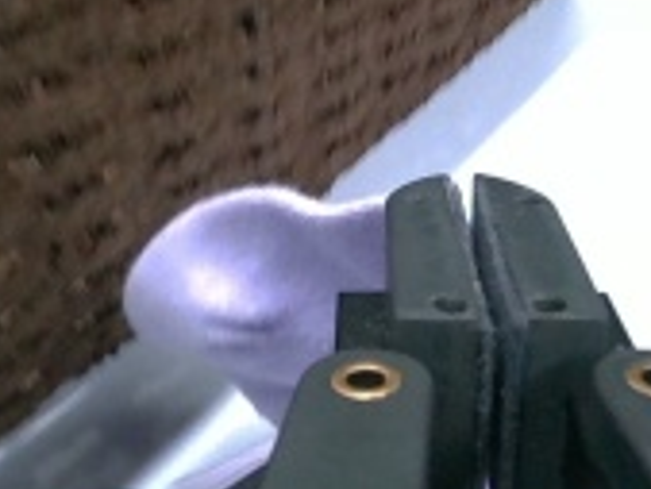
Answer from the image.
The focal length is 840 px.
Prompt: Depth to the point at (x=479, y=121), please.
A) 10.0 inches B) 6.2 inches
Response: A

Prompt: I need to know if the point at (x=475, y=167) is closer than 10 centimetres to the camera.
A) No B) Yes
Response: A

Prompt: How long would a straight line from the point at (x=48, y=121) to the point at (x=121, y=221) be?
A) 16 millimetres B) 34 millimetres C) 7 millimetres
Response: B

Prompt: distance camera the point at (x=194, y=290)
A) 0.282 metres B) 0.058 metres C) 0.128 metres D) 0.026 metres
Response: C

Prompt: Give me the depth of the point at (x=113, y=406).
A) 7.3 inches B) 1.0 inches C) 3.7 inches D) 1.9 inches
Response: A

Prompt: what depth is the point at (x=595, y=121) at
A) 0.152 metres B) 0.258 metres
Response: B

